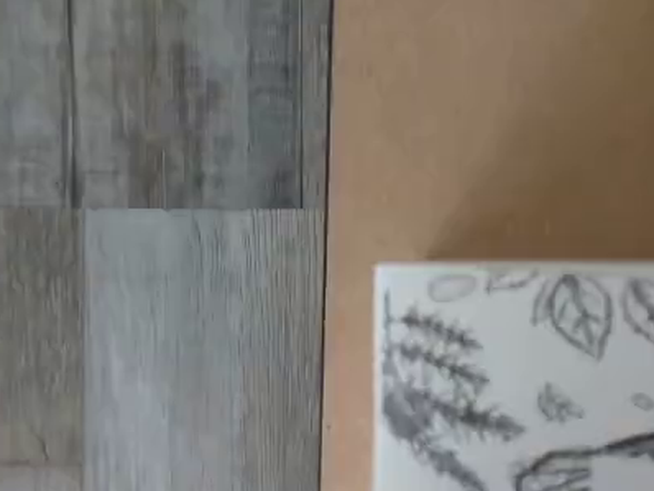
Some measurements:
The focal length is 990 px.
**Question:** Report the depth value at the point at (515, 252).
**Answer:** 29 cm

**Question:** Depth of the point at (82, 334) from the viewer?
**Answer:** 38 cm

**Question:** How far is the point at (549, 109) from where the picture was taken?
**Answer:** 29 cm

